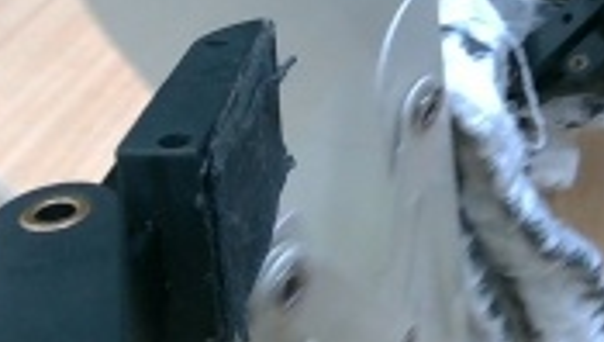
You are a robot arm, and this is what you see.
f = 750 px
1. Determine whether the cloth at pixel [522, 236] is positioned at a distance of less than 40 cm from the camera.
Yes
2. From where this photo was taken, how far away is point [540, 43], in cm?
Approximately 21.0 cm
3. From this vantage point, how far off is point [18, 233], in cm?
Approximately 7.4 cm
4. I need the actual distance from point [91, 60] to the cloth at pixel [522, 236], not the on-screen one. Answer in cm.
Approximately 31.6 cm
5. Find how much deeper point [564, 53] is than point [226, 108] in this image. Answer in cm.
Approximately 12.2 cm
